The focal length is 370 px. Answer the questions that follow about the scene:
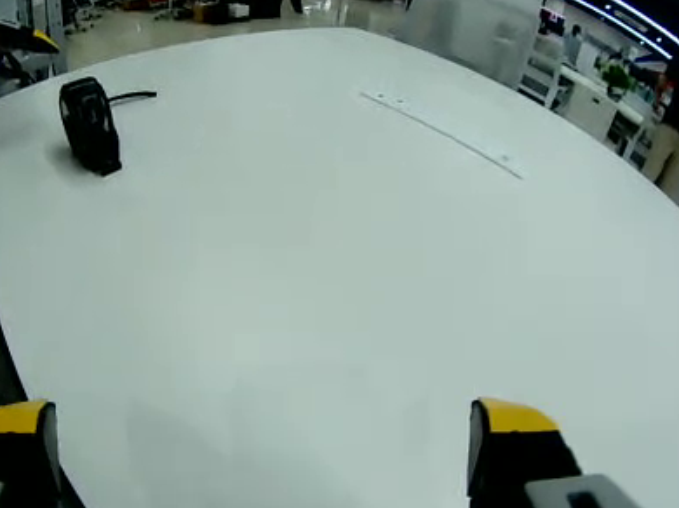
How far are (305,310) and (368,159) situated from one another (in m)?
0.235

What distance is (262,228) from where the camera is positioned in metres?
0.304

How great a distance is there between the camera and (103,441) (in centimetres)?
15.4

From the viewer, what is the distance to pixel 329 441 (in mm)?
193

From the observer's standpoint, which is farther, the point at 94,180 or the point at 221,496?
the point at 94,180

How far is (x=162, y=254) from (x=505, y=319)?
286mm

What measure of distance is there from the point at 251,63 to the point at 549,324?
64.6cm

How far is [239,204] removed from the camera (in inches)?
12.57

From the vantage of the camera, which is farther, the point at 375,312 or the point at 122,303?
the point at 375,312

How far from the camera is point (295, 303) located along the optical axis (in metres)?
0.257

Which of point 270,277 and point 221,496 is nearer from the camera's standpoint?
point 221,496

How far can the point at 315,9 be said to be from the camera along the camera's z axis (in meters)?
4.531

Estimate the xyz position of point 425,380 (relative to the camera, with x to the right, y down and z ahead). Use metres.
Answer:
(0.061, 0.085, 0.236)

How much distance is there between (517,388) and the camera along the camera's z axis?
244mm

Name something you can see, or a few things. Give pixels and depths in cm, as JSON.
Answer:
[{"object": "tape measure", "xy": [87, 124], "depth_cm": 28.2}]

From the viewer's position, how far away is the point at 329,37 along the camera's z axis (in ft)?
3.030

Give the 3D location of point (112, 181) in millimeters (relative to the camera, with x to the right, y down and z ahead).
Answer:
(-220, -70, 305)

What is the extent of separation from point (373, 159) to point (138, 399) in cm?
35.4
